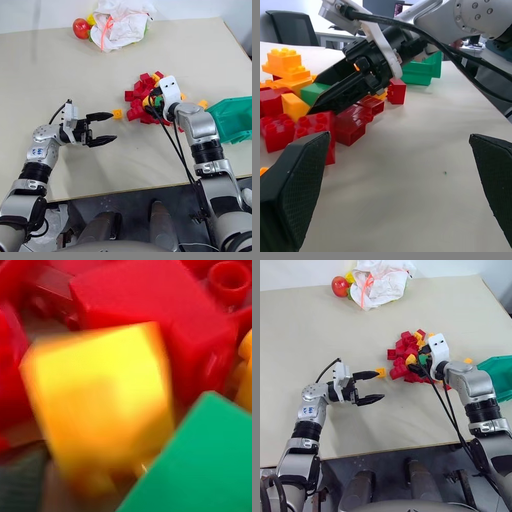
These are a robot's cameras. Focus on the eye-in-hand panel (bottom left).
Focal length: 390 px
What's the blurred yellow brick at (101, 406)'s width? I need it in metres. A rough figure will do. Tell me briefly.
=> The blurred yellow brick at (101, 406) is roughly 0.03 m across.
Range to the blurred yellow brick at (101, 406)? I need it in metres. A rough figure will do. Tell me briefly.
=> The camera sees the blurred yellow brick at (101, 406) at a depth of 0.09 m.
